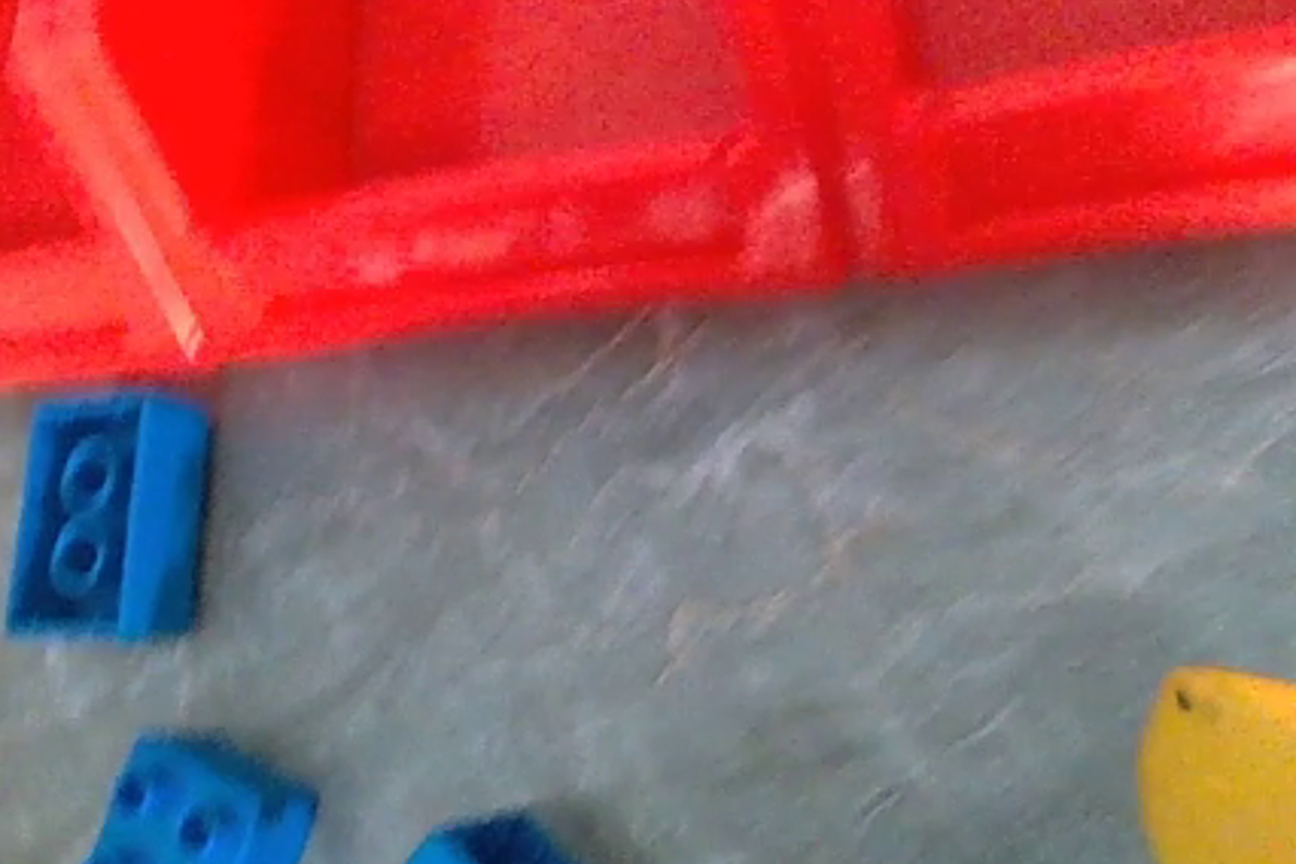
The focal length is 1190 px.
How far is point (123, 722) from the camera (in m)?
0.247
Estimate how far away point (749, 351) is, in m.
0.216
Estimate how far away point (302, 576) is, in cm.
24.0
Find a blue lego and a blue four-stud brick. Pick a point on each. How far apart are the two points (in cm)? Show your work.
Blue lego: pixel (114, 488), depth ~ 24.0 cm
Blue four-stud brick: pixel (202, 838), depth ~ 21.1 cm
Offset in the image plane ~ 6.3 cm
Depth offset = 24.0 - 21.1 = 2.9 cm
Total distance = sqrt(offset in the image plane**2 + depth offset**2) = sqrt(6.3**2 + 2.9**2) = 6.9 cm
